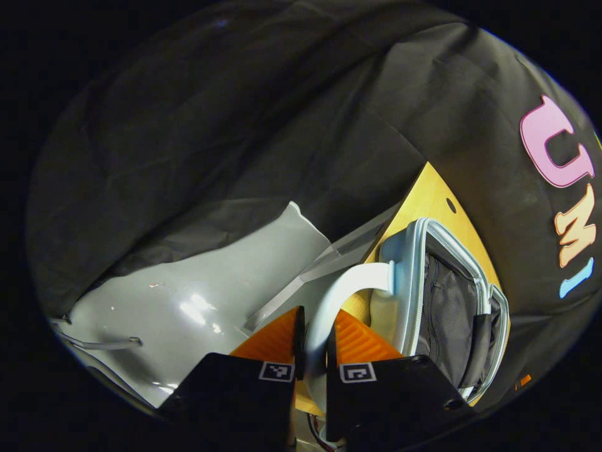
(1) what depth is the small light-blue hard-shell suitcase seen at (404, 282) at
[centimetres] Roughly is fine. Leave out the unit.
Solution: 13
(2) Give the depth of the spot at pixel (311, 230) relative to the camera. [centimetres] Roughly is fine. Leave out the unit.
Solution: 114
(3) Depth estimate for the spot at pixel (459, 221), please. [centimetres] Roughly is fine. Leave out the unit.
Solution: 46
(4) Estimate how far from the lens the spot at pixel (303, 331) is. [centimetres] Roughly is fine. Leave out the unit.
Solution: 10
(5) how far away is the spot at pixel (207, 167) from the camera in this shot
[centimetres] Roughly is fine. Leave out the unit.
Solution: 44
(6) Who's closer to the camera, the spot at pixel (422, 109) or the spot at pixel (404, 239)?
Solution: spot at pixel (404, 239)
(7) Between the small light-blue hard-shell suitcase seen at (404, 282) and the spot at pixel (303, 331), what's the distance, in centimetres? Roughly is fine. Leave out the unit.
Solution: 9
